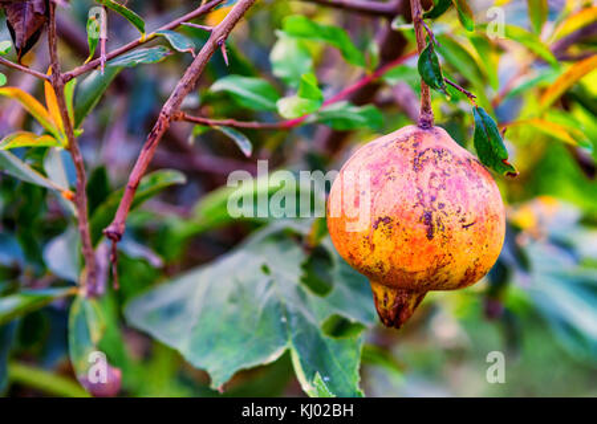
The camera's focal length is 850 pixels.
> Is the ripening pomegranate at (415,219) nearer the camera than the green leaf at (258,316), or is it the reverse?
ripening pomegranate
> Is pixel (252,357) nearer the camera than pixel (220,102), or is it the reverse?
pixel (252,357)
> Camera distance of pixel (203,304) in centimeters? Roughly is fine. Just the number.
48
